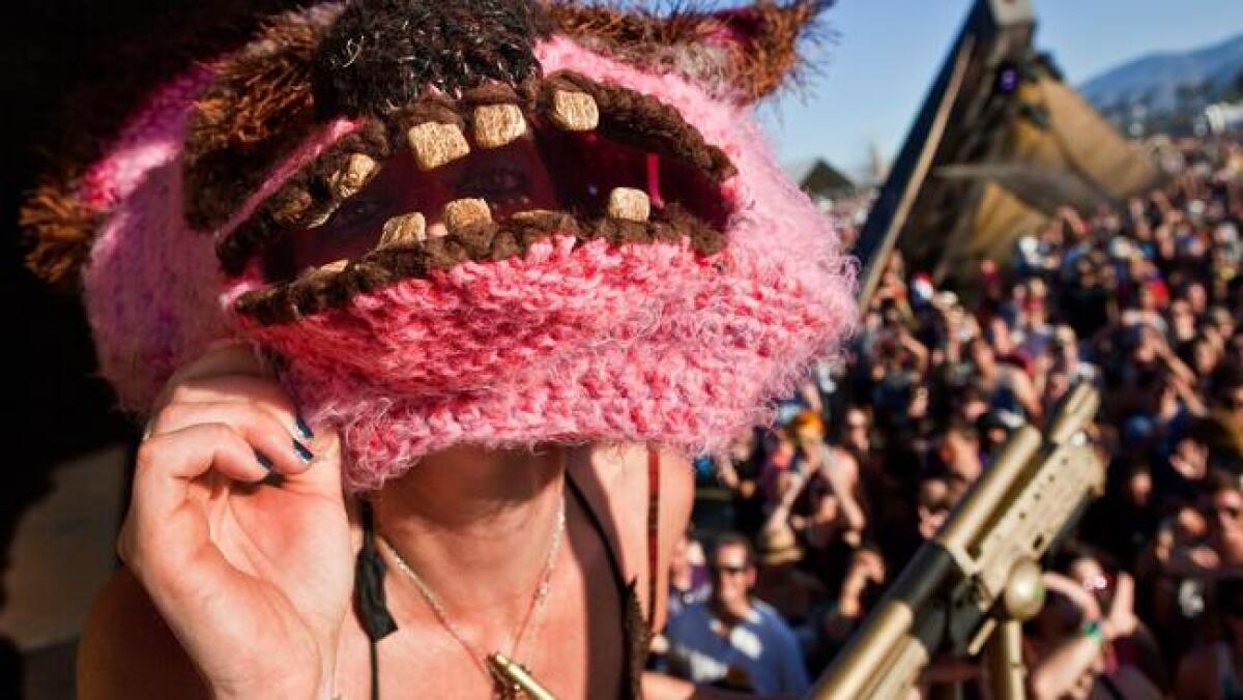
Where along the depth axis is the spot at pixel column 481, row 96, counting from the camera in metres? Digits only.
0.66

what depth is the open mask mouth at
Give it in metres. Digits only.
0.72

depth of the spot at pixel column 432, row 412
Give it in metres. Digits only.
0.73

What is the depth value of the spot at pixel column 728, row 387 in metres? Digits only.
0.77

